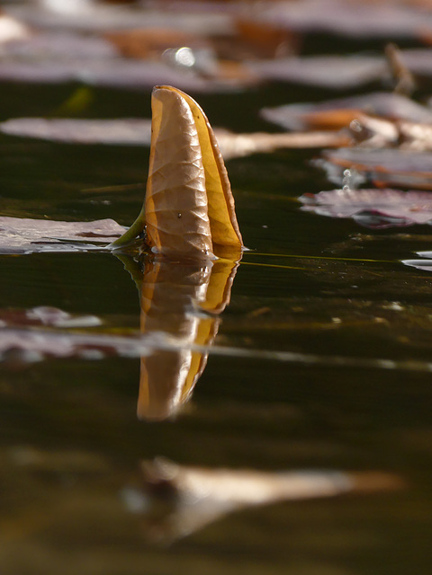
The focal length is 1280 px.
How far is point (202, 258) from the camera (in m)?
0.77
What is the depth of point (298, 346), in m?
0.61
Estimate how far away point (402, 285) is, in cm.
73.7
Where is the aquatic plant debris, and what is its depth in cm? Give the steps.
Position in the image: (184, 185)
Edges: (174, 88), (193, 257)
Size in the image = √((193 − 174)² + (257 − 88)²) = 170 px
Actual size ≈ 10.0 cm
Depth = focal length × actual size ÷ size in the image = 1280 × 10.0 ÷ 170 = 75.3 cm
